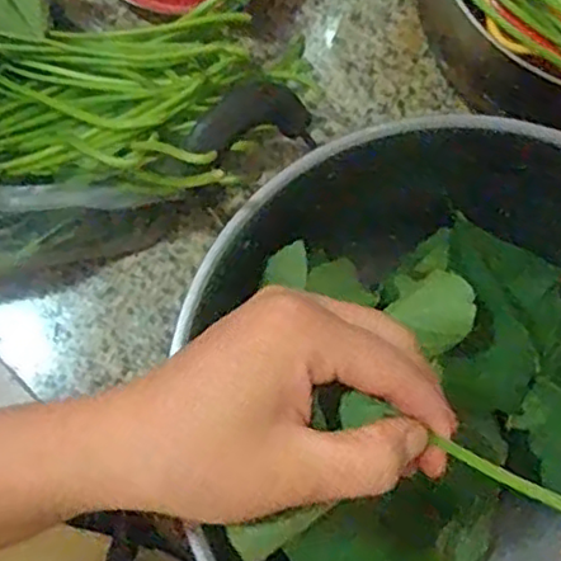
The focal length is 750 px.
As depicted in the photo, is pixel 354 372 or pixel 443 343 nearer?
pixel 354 372

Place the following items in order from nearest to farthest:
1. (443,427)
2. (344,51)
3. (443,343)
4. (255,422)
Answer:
1. (255,422)
2. (443,427)
3. (443,343)
4. (344,51)

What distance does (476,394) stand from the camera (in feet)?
1.648

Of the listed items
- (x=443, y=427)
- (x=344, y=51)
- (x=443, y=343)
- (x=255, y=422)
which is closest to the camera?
(x=255, y=422)

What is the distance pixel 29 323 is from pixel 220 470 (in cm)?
33.9

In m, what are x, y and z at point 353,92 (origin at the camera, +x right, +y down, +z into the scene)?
(0.058, -0.148, 0.577)

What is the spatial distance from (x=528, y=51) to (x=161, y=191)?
0.826ft

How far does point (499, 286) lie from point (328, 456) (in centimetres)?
28.4

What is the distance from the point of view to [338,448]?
0.802ft

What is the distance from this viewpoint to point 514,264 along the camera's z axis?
1.605 ft

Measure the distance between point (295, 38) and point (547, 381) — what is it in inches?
12.38

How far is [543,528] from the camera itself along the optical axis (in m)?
0.489

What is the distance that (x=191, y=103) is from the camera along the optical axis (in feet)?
1.490

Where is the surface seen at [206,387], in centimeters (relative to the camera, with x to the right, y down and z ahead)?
(-2.4, 3.3, 24.7)

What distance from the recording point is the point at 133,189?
0.484 m

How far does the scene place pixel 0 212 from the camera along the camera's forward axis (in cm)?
47.3

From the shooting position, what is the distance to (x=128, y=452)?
24.5cm

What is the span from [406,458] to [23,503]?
0.127m

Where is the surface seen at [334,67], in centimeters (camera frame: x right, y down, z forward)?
(4.3, -16.9, 58.0)

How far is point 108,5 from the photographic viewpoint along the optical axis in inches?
23.26

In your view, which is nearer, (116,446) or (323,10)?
(116,446)

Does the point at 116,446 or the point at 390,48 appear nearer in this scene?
the point at 116,446

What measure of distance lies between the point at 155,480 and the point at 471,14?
1.164ft
